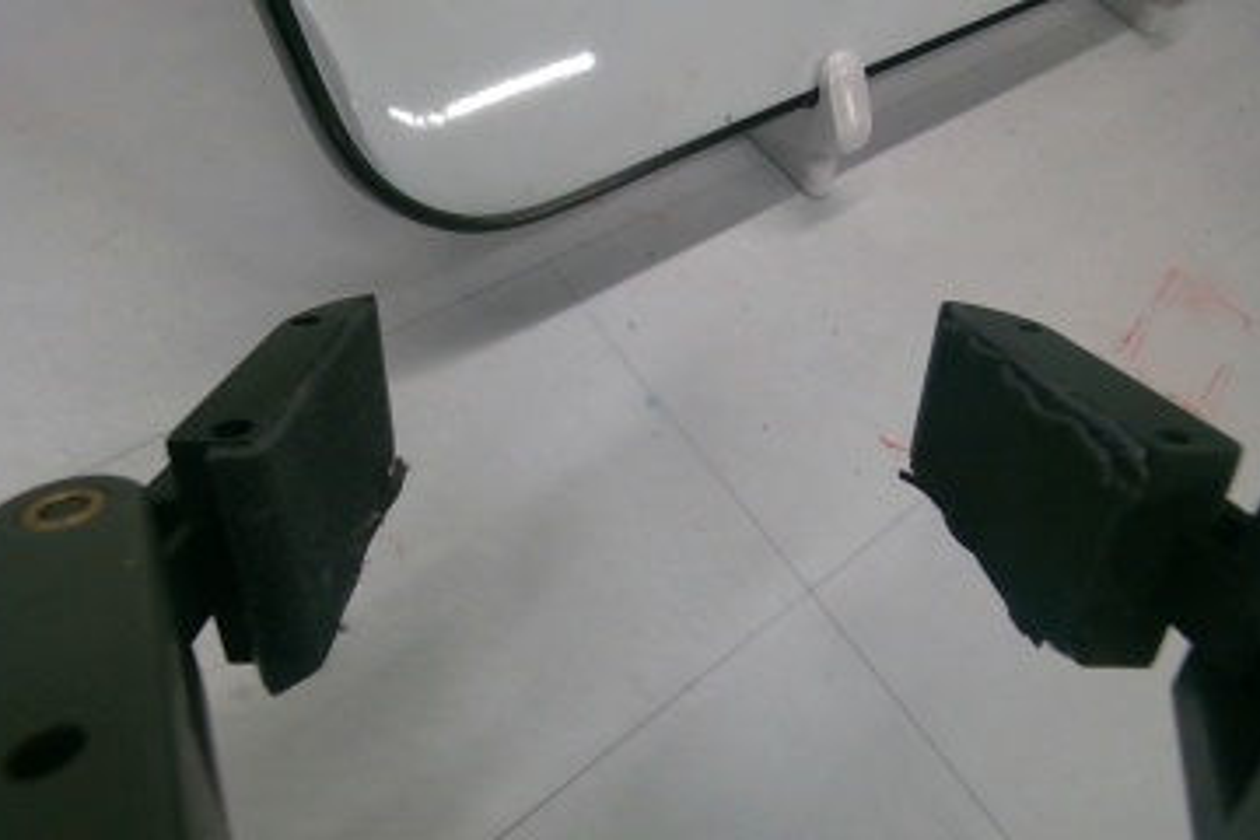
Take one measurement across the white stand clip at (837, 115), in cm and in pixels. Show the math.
Physical span ≈ 2.9 cm
Edges: (783, 170), (867, 86)
Apparent span = √((867 - 783)² + (170 - 86)²) = 119 px
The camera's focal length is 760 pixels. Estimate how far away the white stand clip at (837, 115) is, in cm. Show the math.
Depth = focal length · physical span / apparent span = 760 · 2.9 / 119 = 18.5 cm
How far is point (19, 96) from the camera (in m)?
0.17
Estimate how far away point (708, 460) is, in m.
0.16
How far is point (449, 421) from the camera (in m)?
0.15
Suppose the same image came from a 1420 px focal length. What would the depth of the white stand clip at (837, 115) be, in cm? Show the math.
Depth = focal length · physical span / apparent span = 1420 · 2.9 / 119 = 34.6 cm
